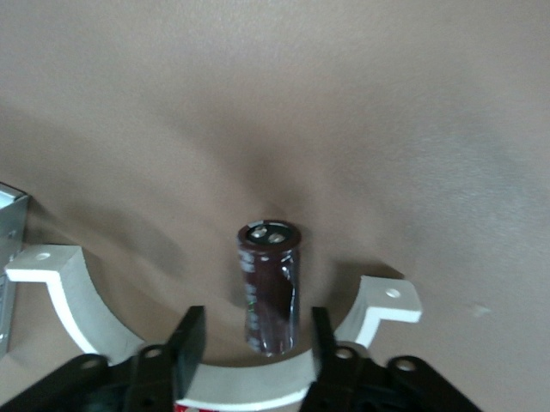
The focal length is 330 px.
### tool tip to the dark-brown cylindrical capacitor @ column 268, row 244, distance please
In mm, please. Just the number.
50

